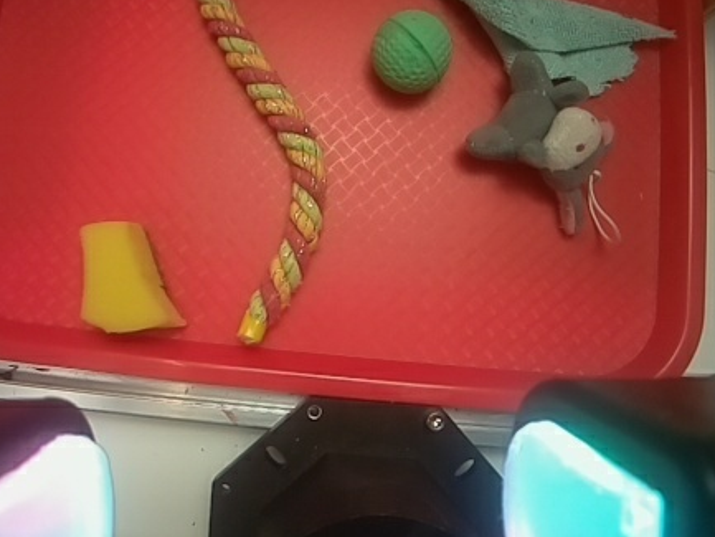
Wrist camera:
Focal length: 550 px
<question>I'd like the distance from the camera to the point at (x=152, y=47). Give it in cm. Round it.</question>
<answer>28</answer>
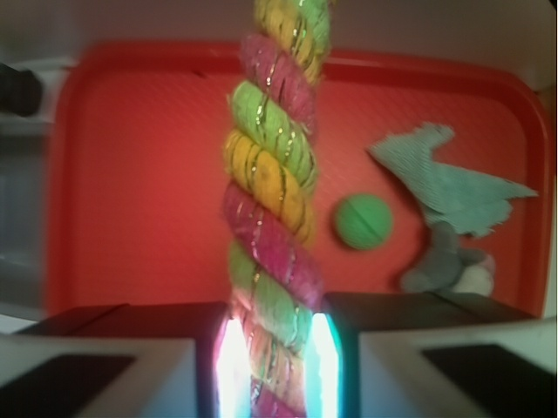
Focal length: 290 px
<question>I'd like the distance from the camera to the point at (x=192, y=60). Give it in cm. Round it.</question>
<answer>21</answer>
